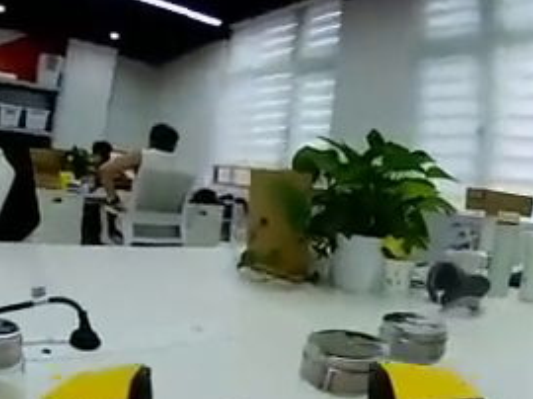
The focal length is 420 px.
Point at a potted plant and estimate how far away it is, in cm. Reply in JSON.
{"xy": [376, 194], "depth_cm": 87.4}
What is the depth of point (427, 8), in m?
2.589
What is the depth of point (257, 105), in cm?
396.4
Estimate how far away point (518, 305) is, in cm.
83.9
